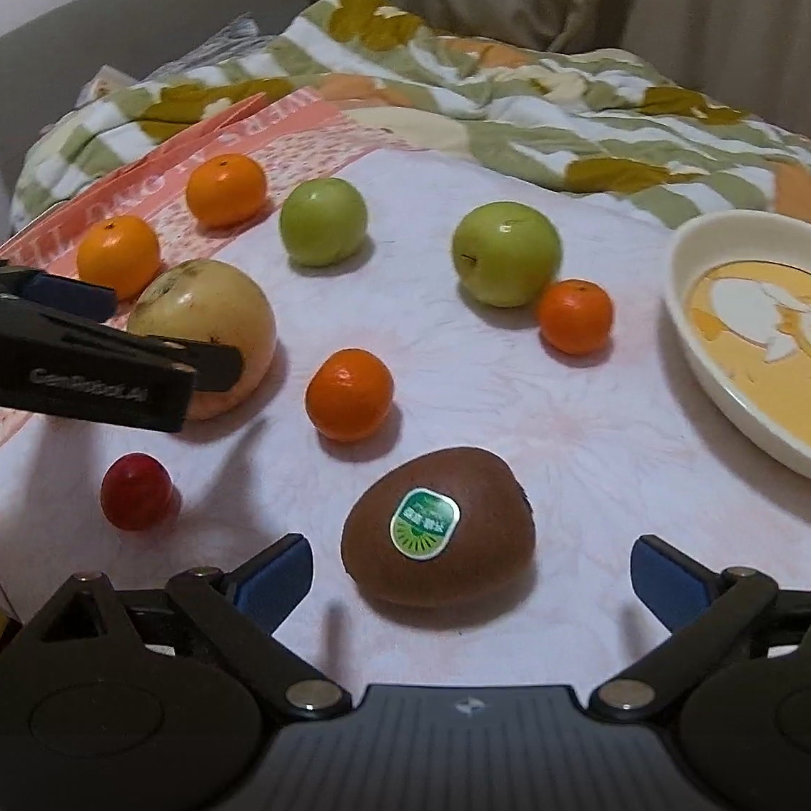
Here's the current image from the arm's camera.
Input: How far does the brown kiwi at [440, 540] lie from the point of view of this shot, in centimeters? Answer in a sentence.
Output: Seen from the camera, the brown kiwi at [440, 540] lies at a depth of 15.4 centimeters.
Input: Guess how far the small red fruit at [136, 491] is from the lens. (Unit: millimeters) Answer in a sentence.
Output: In this image, the depth of the small red fruit at [136, 491] is roughly 181 millimeters.
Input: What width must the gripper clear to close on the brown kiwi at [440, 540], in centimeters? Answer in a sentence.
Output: The physical width of the brown kiwi at [440, 540] comes out to 6.4 centimeters.
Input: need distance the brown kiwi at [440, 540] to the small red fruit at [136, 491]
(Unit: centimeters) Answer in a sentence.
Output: The distance of the brown kiwi at [440, 540] from the small red fruit at [136, 491] is about 12.6 centimeters.
